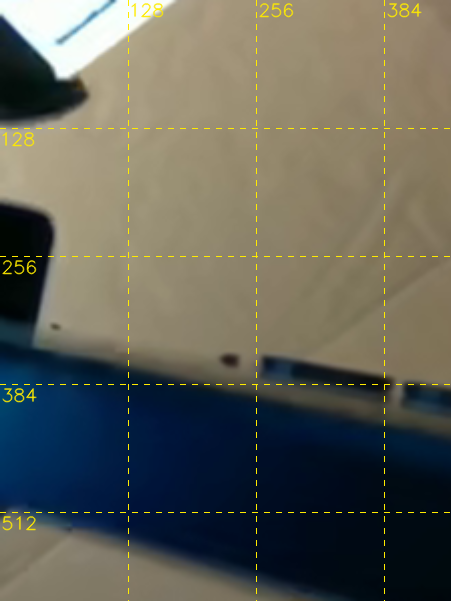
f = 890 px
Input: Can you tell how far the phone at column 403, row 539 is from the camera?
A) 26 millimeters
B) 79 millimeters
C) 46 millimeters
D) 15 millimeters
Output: C)
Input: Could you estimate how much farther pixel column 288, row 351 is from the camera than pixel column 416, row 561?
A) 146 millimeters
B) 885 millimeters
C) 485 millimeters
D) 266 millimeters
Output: B)
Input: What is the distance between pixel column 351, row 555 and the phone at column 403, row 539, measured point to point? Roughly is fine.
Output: 3 millimeters
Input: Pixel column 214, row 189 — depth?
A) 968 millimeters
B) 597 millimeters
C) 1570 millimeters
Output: A)
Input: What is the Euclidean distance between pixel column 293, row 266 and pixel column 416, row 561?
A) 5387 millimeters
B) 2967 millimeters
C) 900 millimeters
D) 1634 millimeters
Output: C)
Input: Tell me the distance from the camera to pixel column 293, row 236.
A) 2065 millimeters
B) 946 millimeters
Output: B)
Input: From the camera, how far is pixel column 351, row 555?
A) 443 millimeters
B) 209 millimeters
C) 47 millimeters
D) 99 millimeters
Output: C)
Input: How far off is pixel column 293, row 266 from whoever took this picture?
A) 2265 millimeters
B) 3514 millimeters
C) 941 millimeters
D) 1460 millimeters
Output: C)
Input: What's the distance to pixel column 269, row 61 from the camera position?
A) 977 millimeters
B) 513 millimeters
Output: A)
